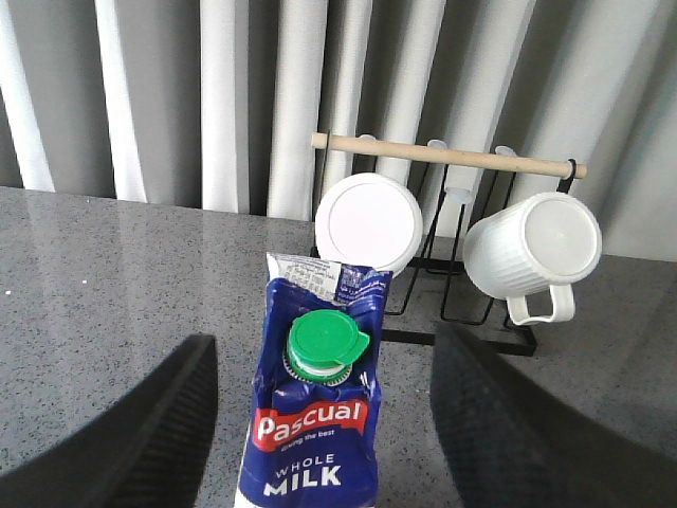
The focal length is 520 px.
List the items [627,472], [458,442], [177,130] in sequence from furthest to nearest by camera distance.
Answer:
1. [177,130]
2. [458,442]
3. [627,472]

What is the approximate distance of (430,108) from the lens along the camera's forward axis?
606mm

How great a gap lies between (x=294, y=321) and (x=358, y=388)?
0.132 feet

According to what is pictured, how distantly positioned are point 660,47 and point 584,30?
0.117 metres

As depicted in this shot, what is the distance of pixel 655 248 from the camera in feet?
2.253

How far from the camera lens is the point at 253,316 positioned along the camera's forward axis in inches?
19.93

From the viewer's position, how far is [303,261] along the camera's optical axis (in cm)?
25.4

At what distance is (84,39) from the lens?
1.920ft

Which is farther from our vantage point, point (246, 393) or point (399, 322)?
point (399, 322)

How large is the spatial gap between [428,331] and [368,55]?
11.42 inches

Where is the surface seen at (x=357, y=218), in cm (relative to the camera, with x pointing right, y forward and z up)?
(1.4, 41.0, 1.0)

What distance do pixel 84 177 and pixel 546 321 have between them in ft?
1.844

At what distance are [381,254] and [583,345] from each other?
273mm

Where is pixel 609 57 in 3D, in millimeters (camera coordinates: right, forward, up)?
(277, 536, 177)

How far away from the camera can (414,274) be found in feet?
1.902

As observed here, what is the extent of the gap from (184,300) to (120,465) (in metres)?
0.466

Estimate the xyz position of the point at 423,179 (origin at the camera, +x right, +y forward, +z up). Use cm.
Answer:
(10.2, 62.5, 6.2)

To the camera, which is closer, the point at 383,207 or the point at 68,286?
the point at 383,207

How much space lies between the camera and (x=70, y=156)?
25.05 inches

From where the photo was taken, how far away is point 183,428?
0.089m

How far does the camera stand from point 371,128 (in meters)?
0.597

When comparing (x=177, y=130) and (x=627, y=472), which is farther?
(x=177, y=130)

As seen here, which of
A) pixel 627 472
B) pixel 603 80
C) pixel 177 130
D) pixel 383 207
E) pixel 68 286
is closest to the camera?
pixel 627 472
